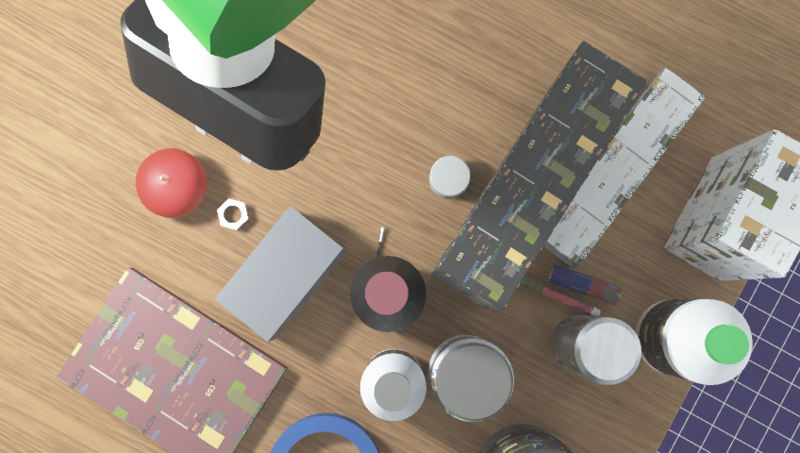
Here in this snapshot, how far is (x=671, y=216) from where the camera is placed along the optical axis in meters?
0.929

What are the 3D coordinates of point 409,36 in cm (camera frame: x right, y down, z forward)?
(0.9, -17.9, 94.2)

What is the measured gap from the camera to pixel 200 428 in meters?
0.897

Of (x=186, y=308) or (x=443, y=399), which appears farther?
(x=186, y=308)

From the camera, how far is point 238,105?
583 mm

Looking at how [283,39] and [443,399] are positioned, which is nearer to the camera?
[443,399]

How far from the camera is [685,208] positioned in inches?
36.38

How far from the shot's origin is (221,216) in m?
0.916

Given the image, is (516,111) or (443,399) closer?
(443,399)

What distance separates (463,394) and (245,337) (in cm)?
23.2

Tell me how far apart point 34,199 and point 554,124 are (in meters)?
0.491

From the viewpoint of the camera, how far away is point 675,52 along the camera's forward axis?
94.1 centimetres

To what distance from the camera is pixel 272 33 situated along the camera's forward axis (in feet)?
1.745

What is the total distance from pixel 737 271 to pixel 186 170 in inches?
18.97

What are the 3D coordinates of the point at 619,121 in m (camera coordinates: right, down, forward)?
(0.168, -0.081, 0.766)

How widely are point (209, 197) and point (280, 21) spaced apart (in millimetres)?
429

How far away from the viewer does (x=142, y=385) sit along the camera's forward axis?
0.899 metres
